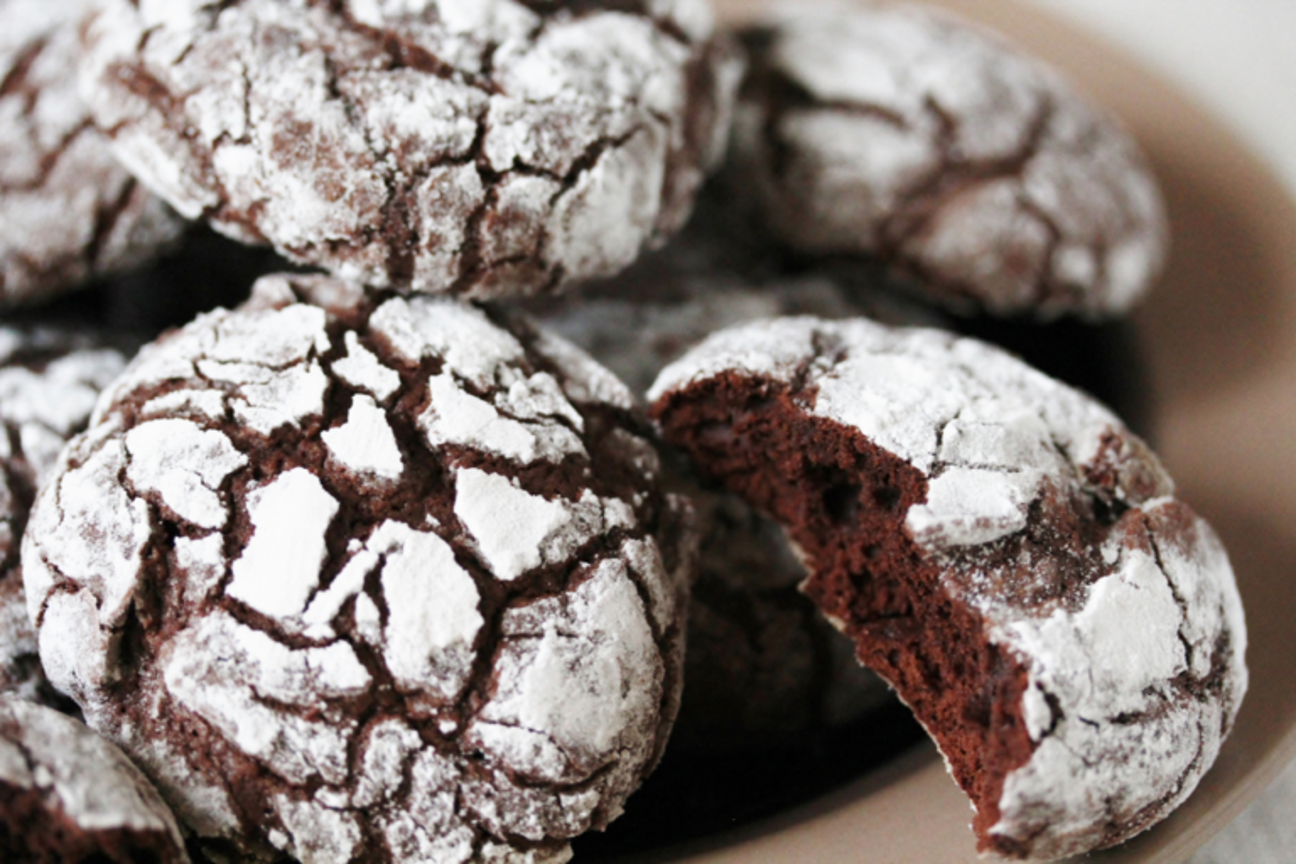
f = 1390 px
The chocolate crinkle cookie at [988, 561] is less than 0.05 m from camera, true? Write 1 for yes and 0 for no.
0
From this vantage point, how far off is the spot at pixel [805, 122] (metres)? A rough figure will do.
0.15 m
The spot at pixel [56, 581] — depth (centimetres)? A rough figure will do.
11 cm
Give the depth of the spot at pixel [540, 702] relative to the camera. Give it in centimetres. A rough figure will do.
11 cm
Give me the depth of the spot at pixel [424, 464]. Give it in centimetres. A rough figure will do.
11 cm
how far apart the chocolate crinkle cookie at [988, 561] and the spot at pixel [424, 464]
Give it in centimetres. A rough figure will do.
5 cm
